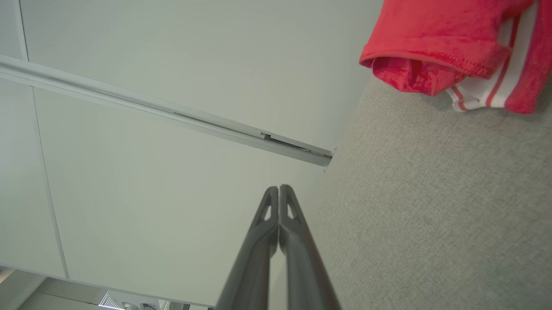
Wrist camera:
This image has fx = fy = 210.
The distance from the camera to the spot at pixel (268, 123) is 72.7 centimetres.
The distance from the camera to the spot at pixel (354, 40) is 61.0 centimetres.
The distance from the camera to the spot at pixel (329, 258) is 30.7 centimetres.
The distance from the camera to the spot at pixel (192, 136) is 74.9 centimetres.
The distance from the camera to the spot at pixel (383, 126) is 27.7 centimetres.
